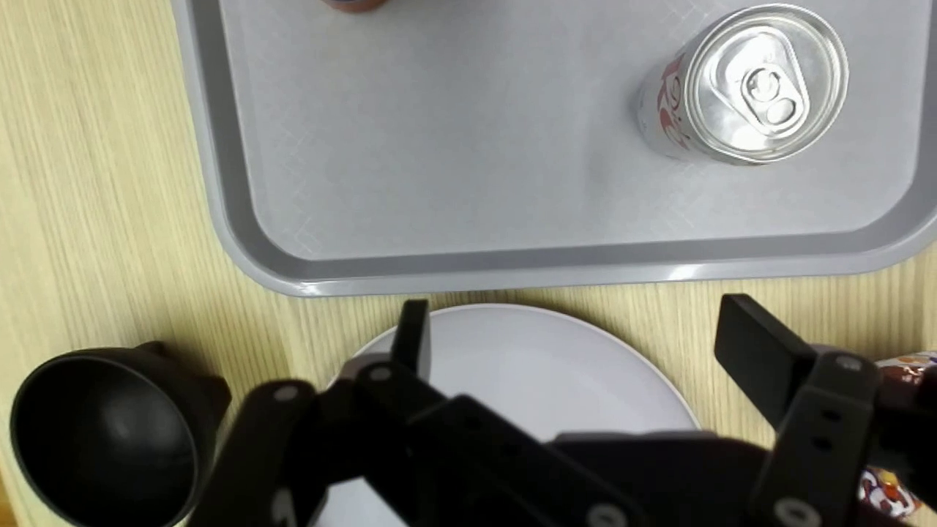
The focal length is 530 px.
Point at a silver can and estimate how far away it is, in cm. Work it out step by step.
Position in the image: (740, 101)
Edges: (703, 32), (789, 156)
Span in pixels = √((789 - 703)² + (156 - 32)²) = 151 px
Physical span ≈ 5.4 cm
Depth = focal length · physical span / span in pixels = 530 · 5.4 / 151 = 19.0 cm
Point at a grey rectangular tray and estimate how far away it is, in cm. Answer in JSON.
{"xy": [430, 163], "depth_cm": 31.3}
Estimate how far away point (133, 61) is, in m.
0.326
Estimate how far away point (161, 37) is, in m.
0.320
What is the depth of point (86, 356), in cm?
30.2
